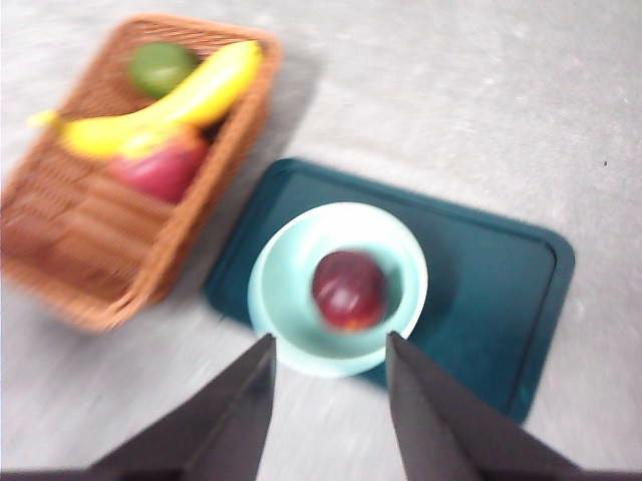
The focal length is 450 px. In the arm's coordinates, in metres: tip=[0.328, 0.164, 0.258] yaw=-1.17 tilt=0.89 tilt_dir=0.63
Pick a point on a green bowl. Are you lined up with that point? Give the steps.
Green bowl: at (291, 342)
Going straight down, the gripper lands at: (414, 430)
Gap right in the image ~ -0.075 m
Gap up in the image ~ 0.052 m
Image right, in the arm's axes = (cos(yaw), sin(yaw)) = (cos(-1.17), sin(-1.17)) = (0.390, -0.921)
Image up, in the arm's axes = (-sin(yaw), cos(yaw)) = (0.921, 0.390)
Move = gap right * image right + gap up * image up = -0.075 * (0.390, -0.921) + 0.052 * (0.921, 0.390) = (0.019, 0.089) m
Target = tip + move = (0.328, 0.164) + (0.019, 0.089) = (0.347, 0.253) m
Distance to move = sqrt(0.019**2 + 0.089**2) = 0.091 m
Lined up (within 0.02 m)? 0.091 >= 0.02, so no
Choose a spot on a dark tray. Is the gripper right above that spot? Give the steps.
Dark tray: at (503, 291)
Going straight down, the gripper lands at: (414, 430)
Gap right in the image ~ 0.073 m
Gap up in the image ~ 0.094 m
Image right, in the arm's axes = (cos(yaw), sin(yaw)) = (cos(-1.17), sin(-1.17)) = (0.390, -0.921)
Image up, in the arm's axes = (-sin(yaw), cos(yaw)) = (0.921, 0.390)
Move = gap right * image right + gap up * image up = 0.073 * (0.390, -0.921) + 0.094 * (0.921, 0.390) = (0.115, -0.031) m
Target = tip + move = (0.328, 0.164) + (0.115, -0.031) = (0.443, 0.133) m
Distance to move = sqrt(0.115**2 + (-0.031)**2) = 0.119 m
Lined up (within 0.02 m)? 0.119 >= 0.02, so no
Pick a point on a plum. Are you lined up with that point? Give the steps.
Plum: at (348, 291)
Going straight down, the gripper lands at: (414, 430)
Gap right in the image ~ -0.031 m
Gap up in the image ~ 0.080 m
Image right, in the arm's axes = (cos(yaw), sin(yaw)) = (cos(-1.17), sin(-1.17)) = (0.390, -0.921)
Image up, in the arm's axes = (-sin(yaw), cos(yaw)) = (0.921, 0.390)
Move = gap right * image right + gap up * image up = -0.031 * (0.390, -0.921) + 0.080 * (0.921, 0.390) = (0.062, 0.060) m
Target = tip + move = (0.328, 0.164) + (0.062, 0.060) = (0.390, 0.224) m
Distance to move = sqrt(0.062**2 + 0.060**2) = 0.086 m
Lined up (within 0.02 m)? 0.086 >= 0.02, so no
